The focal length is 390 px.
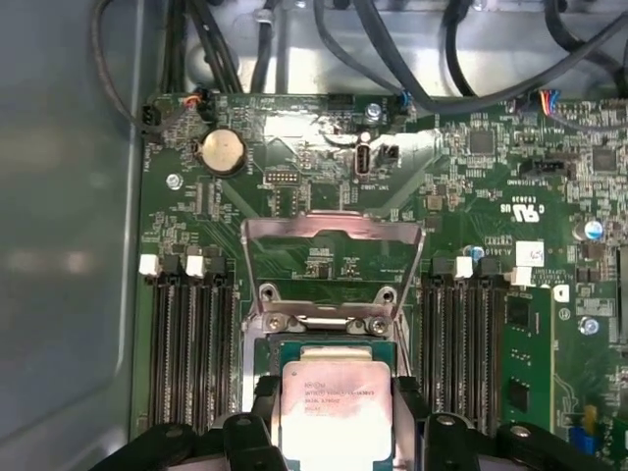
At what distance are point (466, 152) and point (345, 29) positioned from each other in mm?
90

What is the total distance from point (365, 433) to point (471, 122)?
14.7cm

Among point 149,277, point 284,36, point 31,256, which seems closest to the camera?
point 31,256

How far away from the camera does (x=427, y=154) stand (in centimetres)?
18.5

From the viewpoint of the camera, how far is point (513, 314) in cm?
16.4

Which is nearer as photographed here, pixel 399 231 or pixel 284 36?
pixel 399 231

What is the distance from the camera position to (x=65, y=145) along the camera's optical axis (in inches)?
5.28

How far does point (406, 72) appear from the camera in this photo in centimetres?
15.2

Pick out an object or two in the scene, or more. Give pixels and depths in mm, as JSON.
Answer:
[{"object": "cpu cover", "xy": [335, 228], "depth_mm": 182}]

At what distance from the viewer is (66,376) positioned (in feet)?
0.454

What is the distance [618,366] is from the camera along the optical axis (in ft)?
0.578

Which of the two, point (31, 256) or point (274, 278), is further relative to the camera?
point (274, 278)

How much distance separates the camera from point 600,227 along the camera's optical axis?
17.1 cm

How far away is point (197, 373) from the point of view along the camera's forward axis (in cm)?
17.9

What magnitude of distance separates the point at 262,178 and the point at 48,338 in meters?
0.106

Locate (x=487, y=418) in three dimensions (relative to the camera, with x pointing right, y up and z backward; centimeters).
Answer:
(7.9, -8.0, -17.4)

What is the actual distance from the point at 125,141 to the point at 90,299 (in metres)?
0.072

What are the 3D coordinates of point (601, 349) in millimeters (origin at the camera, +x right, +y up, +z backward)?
(133, -50, -177)
